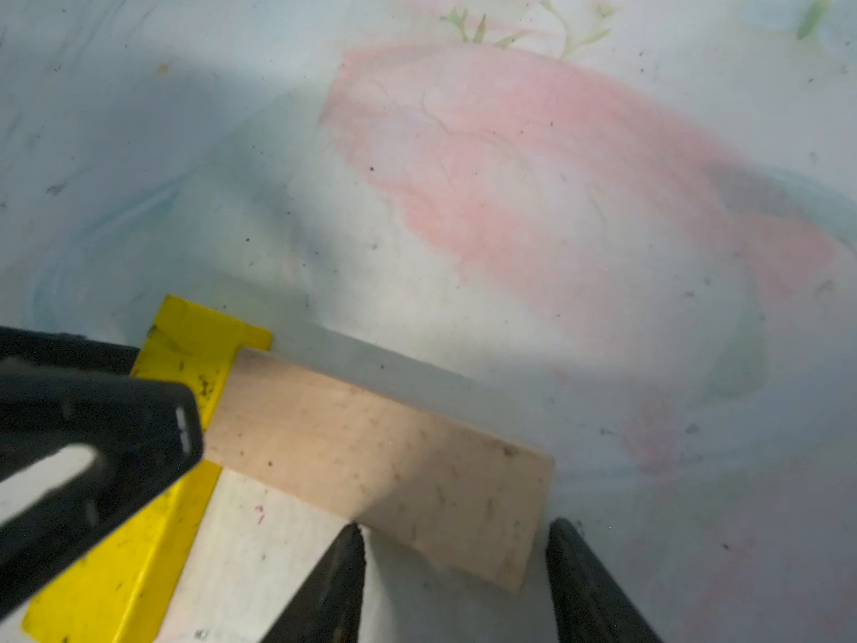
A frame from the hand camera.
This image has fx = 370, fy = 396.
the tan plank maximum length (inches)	3.5
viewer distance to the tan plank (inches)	3.5
